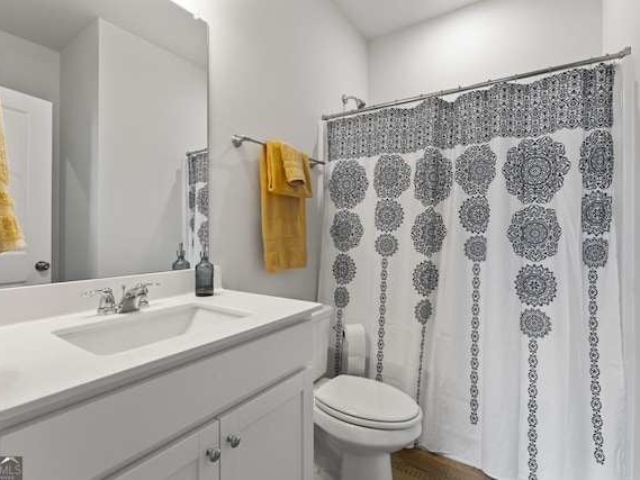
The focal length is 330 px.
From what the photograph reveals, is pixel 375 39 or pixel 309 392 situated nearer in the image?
pixel 309 392

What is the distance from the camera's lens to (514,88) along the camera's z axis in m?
1.50

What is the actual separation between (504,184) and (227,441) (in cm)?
146

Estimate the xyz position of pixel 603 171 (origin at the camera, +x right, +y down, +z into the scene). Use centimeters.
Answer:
(110, -27, 133)

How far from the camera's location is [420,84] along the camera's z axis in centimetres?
238

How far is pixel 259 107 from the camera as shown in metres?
1.61

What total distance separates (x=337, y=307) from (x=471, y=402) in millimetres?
802

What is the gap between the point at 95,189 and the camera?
3.35 ft

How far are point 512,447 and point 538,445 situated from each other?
0.10 metres

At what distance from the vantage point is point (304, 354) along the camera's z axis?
1.05 m

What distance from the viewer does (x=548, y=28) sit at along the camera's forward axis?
1.98 m

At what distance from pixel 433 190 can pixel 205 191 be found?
110cm

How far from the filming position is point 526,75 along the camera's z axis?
1456 mm

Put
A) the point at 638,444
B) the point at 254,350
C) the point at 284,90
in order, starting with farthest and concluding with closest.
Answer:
the point at 284,90 > the point at 638,444 > the point at 254,350

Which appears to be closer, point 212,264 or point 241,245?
point 212,264

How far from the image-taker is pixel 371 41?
2580 mm

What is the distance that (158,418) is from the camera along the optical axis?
644 mm

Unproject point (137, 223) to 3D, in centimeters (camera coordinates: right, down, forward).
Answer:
(-63, -6, 114)

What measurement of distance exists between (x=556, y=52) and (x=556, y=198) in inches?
45.1

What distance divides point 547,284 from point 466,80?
1478mm

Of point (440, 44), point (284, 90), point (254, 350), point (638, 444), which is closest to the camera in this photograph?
point (254, 350)

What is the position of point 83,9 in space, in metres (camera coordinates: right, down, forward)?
(-0.73, -0.71, 1.01)

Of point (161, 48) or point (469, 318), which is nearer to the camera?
point (161, 48)
